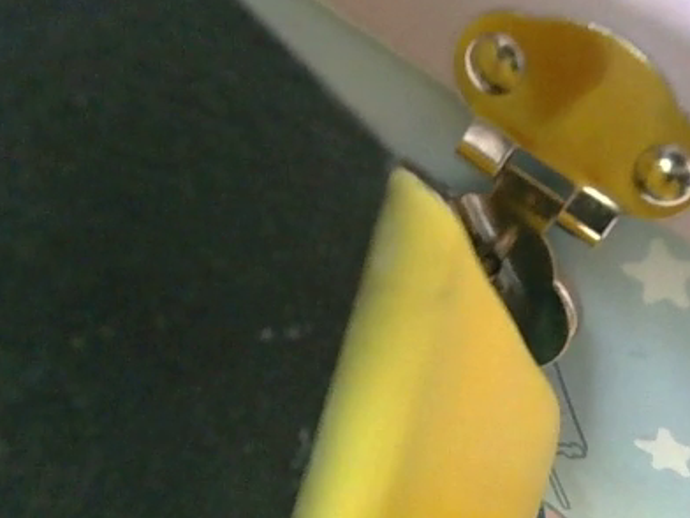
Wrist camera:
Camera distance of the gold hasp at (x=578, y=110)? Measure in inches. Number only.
2.7
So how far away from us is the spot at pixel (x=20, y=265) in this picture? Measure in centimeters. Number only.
2.6
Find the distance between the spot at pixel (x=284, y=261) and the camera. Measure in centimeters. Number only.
3.1
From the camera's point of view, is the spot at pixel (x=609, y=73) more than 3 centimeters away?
Yep.
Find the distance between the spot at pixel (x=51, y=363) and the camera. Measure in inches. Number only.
1.1
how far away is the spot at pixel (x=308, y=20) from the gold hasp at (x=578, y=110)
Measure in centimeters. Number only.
3.2
